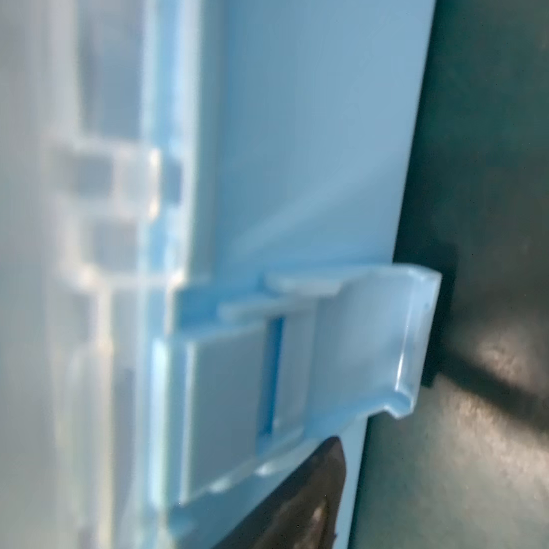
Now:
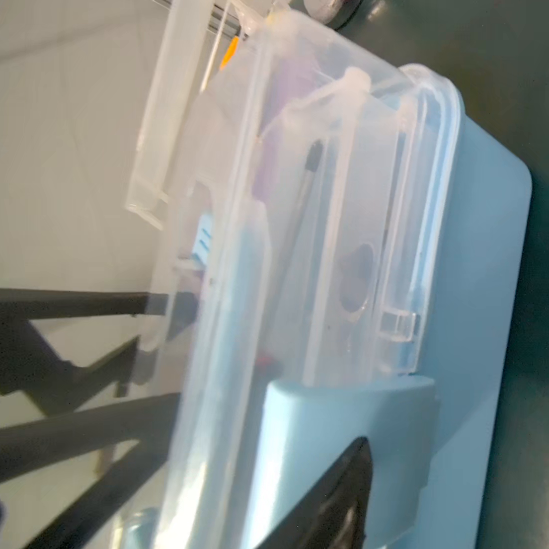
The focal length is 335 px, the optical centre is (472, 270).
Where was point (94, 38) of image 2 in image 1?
out of view
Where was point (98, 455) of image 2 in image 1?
out of view
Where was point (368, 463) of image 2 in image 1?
on the gripper
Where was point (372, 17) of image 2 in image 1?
out of view
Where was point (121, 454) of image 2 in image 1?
out of view
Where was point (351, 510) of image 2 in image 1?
on the gripper
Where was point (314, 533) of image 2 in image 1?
on the gripper
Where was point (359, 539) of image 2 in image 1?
on the gripper
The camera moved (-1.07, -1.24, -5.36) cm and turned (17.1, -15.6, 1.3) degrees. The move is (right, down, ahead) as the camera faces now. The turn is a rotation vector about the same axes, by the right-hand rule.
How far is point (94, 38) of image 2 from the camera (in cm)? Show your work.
Match in image 1: out of view, so can't triangulate
Depth by eye: about 52.5 cm
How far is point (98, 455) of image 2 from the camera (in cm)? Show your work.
Match in image 1: out of view, so can't triangulate
Depth by eye: about 11.2 cm
